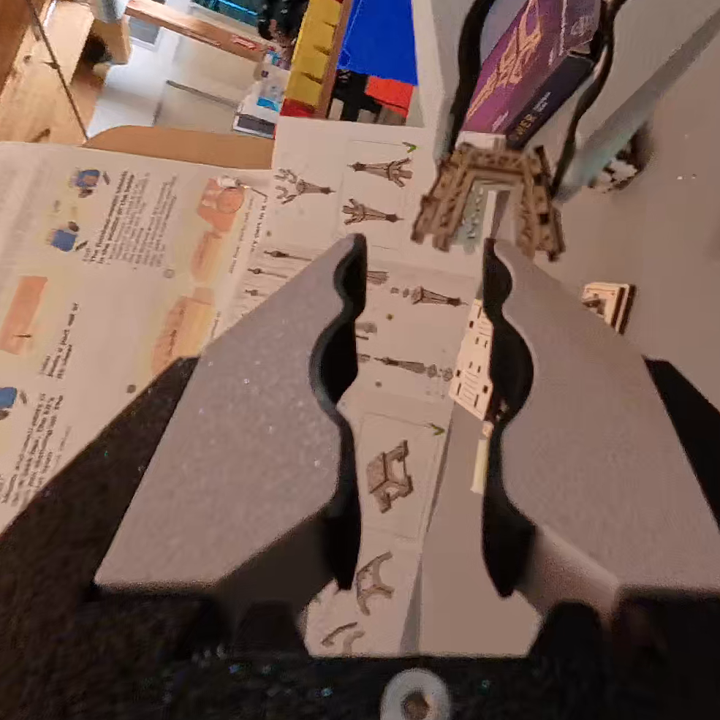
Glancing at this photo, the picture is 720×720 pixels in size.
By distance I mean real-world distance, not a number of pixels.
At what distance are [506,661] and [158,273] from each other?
1.432 ft

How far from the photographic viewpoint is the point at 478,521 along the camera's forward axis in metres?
0.30

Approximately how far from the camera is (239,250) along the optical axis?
0.44 metres

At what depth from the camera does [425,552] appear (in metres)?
0.35

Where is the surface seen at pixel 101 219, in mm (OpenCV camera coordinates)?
(-195, -113, 470)

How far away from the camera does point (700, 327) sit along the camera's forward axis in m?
0.18

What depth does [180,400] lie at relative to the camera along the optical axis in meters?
0.09

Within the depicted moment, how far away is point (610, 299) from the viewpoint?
0.707ft

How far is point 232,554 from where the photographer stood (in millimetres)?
70

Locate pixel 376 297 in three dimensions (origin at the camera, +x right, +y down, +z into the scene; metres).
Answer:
(0.013, -0.043, 0.372)

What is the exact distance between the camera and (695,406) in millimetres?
83

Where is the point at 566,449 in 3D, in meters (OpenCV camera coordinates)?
(0.028, 0.012, 0.078)

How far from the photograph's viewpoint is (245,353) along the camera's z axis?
0.10m
